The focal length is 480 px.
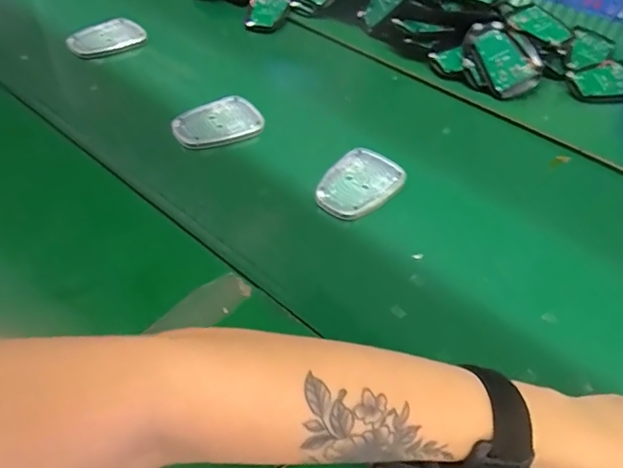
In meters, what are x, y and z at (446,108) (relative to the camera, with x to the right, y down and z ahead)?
(0.165, -0.155, 0.606)

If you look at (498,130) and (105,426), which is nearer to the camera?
(105,426)

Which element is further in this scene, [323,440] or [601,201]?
[601,201]

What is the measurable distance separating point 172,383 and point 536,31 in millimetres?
736

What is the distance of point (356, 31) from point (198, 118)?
1.086ft

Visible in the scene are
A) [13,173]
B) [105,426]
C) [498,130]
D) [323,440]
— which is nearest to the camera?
[105,426]

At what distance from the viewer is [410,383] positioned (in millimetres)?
233

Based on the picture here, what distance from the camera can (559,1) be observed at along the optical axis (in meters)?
0.894

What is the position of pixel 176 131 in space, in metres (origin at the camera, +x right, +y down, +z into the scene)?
(-0.154, -0.116, 0.539)

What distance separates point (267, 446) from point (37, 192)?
0.655 m

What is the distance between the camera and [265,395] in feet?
0.656

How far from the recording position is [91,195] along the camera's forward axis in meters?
0.711

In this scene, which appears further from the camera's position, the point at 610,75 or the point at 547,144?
the point at 610,75

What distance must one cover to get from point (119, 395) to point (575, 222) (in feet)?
1.933

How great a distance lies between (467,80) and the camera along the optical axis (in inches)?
26.40

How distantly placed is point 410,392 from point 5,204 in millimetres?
720

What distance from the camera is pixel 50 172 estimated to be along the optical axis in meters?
0.663

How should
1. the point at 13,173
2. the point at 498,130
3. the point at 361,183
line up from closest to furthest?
the point at 361,183, the point at 498,130, the point at 13,173

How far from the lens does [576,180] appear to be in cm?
60.6

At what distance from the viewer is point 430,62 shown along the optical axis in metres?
0.688

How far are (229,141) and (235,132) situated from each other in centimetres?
1.7

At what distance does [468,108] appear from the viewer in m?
0.598

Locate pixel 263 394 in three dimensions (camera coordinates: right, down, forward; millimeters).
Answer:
(-20, 67, 200)
